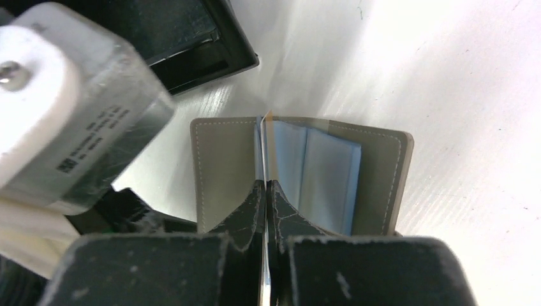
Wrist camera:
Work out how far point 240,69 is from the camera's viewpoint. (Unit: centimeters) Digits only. 15.4
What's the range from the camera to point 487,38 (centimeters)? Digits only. 15.2
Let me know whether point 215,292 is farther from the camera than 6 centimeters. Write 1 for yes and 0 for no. 0
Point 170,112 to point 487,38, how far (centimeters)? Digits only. 17.6
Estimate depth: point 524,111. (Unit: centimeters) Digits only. 15.6
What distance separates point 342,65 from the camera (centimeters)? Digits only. 17.0
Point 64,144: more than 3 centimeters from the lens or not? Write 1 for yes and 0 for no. 1
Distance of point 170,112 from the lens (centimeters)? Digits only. 7.5
